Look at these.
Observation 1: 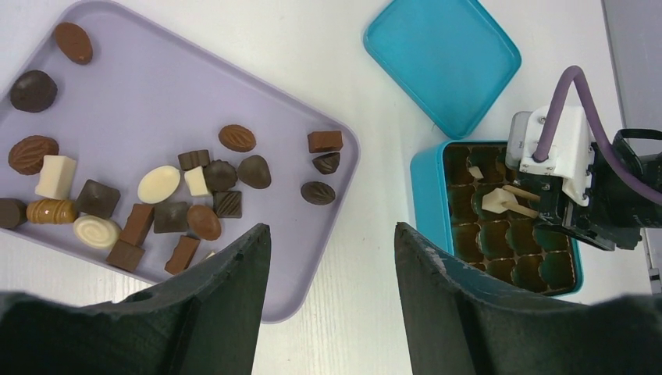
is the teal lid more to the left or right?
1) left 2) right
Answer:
2) right
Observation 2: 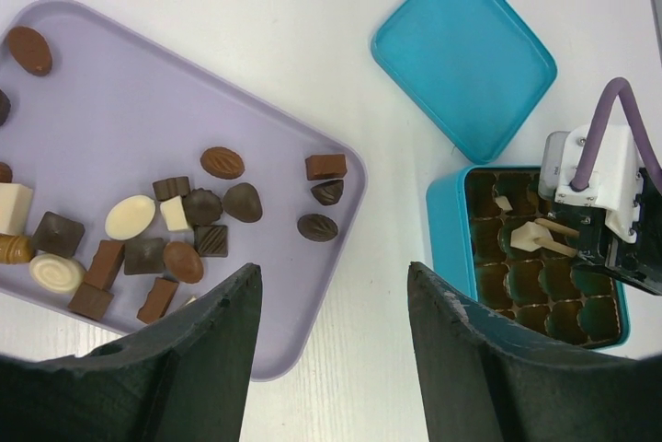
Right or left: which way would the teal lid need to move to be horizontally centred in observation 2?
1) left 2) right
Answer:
1) left
